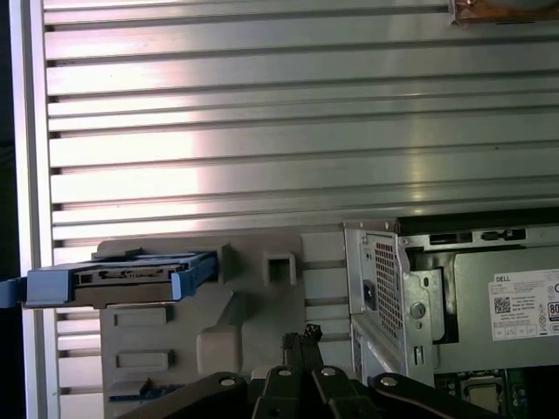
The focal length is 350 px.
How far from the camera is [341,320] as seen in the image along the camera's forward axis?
1.227 ft

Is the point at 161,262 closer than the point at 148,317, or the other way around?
the point at 161,262

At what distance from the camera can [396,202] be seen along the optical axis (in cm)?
37.8

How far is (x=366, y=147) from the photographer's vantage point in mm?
379

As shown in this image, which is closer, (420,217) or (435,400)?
(435,400)

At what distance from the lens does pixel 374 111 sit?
38.0 centimetres

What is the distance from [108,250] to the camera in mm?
363

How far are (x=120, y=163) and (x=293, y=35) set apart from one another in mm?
236

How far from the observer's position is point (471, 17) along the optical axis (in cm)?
37.2

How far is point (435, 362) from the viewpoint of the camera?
0.710 feet

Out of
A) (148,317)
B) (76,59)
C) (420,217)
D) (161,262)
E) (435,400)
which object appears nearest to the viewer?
(435,400)

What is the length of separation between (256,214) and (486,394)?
0.30m

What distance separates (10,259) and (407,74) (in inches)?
55.05

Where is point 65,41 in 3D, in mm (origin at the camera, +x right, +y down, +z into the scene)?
(-237, -190, 378)

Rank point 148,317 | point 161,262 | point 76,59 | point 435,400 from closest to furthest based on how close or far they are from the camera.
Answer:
point 435,400
point 161,262
point 148,317
point 76,59

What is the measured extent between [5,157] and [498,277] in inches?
57.97

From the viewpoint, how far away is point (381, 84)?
38.0 cm

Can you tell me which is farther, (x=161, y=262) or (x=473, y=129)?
(x=473, y=129)

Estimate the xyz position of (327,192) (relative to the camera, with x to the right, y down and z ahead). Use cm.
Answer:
(5.2, -2.3, 37.8)

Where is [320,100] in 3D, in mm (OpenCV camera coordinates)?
(44, -124, 379)

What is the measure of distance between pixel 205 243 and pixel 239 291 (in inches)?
2.49

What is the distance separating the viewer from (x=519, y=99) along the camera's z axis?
1.254ft

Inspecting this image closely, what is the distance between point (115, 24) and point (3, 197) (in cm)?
114.2
